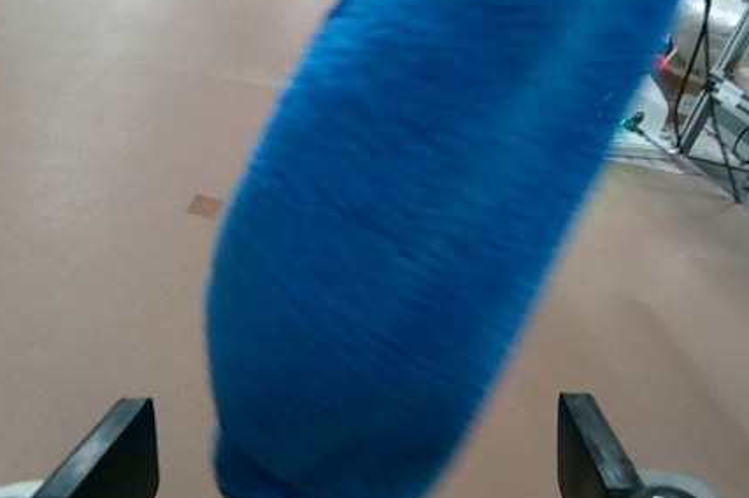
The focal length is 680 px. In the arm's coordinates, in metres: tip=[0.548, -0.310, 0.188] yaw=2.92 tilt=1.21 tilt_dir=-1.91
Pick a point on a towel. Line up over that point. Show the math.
Towel: at (453, 165)
Spot straight below the gripper: (360, 410)
Offset right in the image: about -0.002 m
Offset up in the image: about -0.010 m (as if seen from straight overhead; perspective puts the point's pixel above the landing spot)
Image right, in the arm's axes = (cos(yaw), sin(yaw)) = (cos(2.92), sin(2.92)) = (-0.976, 0.220)
Image up, in the arm's axes = (-sin(yaw), cos(yaw)) = (-0.220, -0.976)
Move = offset right * image right + offset up * image up = -0.002 * (-0.976, 0.220) + (-0.010) * (-0.220, -0.976) = (0.004, 0.009) m
Goal = tip + move = (0.548, -0.310) + (0.004, 0.009) = (0.552, -0.301) m
Length of the move = sqrt(0.004^2 + 0.009^2) = 0.010 m
Lined up to begin with (within 0.02 m)? 0.010 < 0.02, so yes
